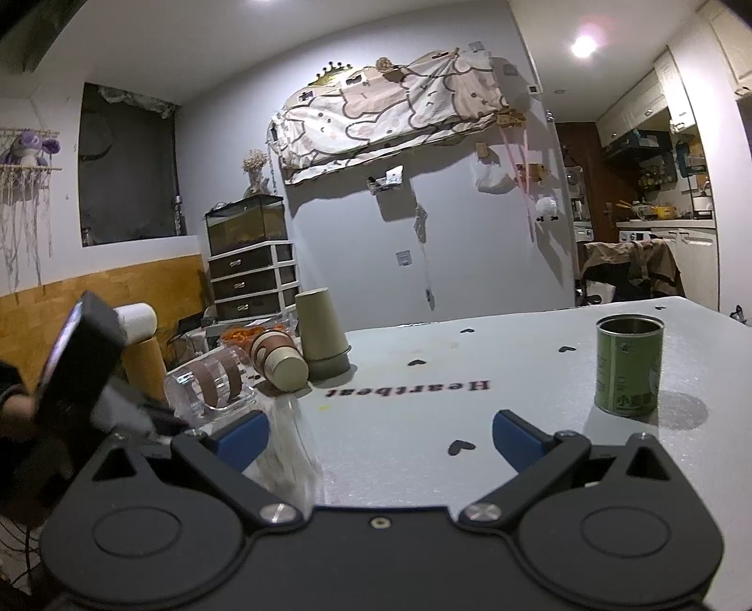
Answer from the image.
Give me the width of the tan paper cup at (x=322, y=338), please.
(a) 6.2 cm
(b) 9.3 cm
a
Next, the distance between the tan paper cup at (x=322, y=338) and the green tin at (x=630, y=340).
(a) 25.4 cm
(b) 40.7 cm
b
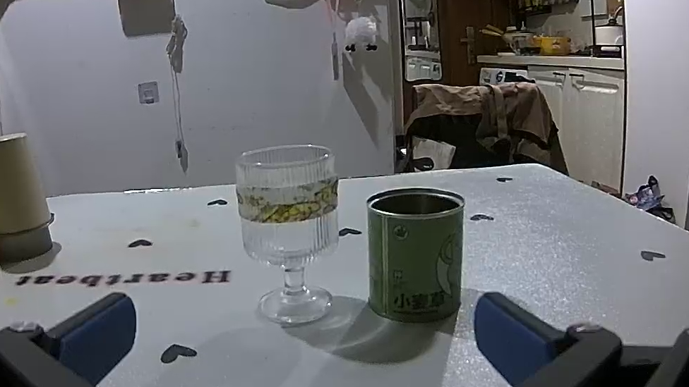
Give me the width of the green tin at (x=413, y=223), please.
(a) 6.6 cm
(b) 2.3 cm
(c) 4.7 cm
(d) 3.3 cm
a
